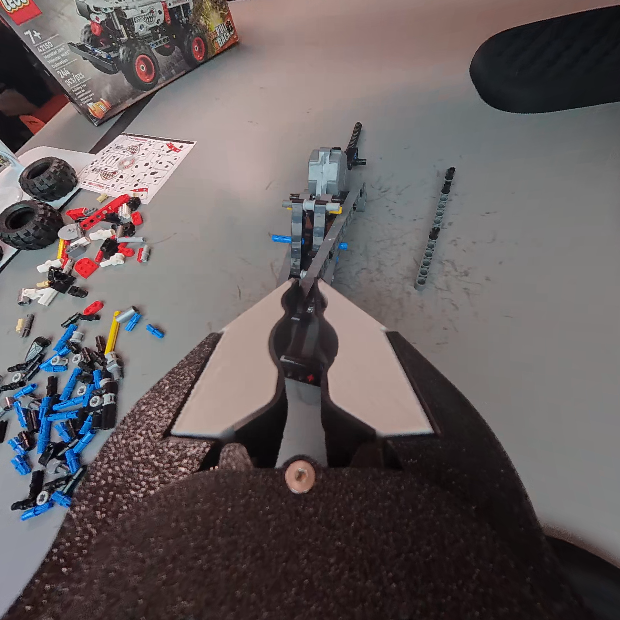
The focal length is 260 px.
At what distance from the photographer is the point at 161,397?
7.2 cm

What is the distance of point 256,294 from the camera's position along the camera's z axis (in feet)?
0.692

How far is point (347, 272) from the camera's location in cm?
20.5

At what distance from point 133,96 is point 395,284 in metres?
0.476

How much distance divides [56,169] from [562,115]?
520 millimetres

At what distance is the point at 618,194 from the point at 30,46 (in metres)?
0.606

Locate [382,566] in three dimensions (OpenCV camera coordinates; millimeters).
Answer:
(11, 40, 41)

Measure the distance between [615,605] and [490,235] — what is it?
7.72 inches

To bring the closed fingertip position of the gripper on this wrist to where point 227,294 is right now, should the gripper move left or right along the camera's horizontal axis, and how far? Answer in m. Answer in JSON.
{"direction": "left", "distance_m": 0.068}

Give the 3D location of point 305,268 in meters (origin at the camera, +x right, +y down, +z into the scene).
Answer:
(-0.003, -0.030, 0.191)

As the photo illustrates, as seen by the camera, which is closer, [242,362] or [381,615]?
[381,615]

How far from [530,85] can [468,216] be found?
0.147 m

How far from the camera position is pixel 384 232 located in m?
0.215

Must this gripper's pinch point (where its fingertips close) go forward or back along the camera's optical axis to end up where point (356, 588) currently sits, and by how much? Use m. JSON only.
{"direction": "back", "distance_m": 0.114}

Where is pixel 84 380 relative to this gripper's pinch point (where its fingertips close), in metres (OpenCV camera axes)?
(-0.172, 0.068, 0.045)

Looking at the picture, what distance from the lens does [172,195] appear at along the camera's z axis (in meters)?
0.284

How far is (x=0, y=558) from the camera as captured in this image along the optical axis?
159mm

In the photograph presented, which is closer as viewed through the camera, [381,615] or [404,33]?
[381,615]

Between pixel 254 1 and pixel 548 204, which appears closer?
pixel 548 204

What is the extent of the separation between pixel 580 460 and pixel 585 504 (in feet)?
0.063

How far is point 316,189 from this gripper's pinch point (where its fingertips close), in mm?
87

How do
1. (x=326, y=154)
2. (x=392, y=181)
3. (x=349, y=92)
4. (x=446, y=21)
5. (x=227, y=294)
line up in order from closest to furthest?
(x=326, y=154), (x=227, y=294), (x=392, y=181), (x=349, y=92), (x=446, y=21)

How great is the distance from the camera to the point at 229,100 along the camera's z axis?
0.350 metres

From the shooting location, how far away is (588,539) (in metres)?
0.120

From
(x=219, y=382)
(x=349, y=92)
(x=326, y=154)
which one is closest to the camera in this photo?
(x=219, y=382)

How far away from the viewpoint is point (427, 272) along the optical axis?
0.185 m

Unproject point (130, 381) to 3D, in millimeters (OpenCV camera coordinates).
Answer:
(-135, 54, 196)
